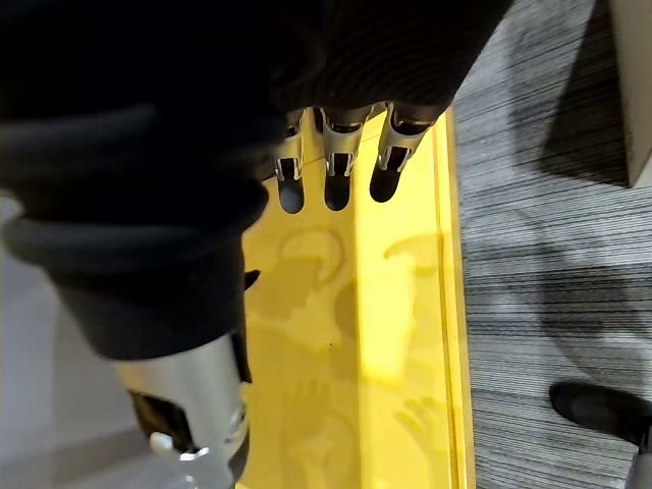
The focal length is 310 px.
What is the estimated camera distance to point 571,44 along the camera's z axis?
0.469 m

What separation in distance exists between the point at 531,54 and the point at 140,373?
0.692m

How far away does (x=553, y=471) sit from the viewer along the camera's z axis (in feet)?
1.554

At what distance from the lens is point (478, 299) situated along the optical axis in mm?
547

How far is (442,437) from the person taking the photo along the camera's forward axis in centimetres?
38.2

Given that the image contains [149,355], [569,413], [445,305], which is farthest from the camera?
[569,413]

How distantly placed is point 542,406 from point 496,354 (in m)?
0.098

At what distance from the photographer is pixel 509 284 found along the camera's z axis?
0.517 metres

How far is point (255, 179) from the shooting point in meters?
0.060

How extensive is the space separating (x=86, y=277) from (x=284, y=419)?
0.559m

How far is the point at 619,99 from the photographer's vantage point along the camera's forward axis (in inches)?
16.98

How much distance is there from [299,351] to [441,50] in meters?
0.508

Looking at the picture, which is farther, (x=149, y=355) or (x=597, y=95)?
(x=597, y=95)

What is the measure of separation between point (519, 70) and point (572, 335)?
0.440m

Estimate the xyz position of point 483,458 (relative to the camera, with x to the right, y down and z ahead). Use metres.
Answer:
(0.296, 0.356, 0.533)

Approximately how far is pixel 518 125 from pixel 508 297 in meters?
0.290

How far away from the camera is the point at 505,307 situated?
52.1 cm

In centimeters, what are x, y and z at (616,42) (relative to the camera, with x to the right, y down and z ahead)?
(44.4, -31.2, 43.2)

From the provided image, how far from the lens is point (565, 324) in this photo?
1.543 feet

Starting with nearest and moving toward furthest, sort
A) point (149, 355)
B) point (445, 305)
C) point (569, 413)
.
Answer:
point (149, 355) → point (445, 305) → point (569, 413)

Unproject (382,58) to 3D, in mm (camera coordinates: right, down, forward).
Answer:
(14, -39, 62)

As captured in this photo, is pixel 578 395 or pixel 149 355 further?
pixel 578 395
